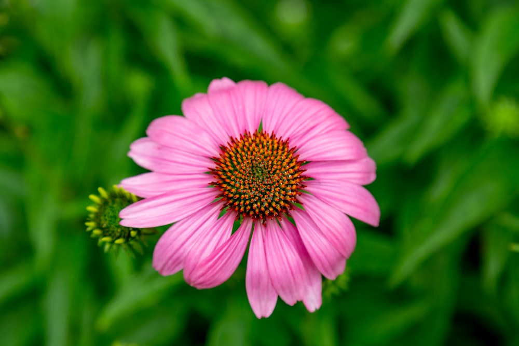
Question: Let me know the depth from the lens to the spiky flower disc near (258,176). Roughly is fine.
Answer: 23cm

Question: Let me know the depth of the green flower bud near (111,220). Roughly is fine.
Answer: 22cm

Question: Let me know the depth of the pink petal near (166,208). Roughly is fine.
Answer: 22cm

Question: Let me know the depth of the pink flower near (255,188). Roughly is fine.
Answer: 23cm

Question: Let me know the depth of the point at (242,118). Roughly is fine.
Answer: 23cm

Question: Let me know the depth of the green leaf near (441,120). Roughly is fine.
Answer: 30cm

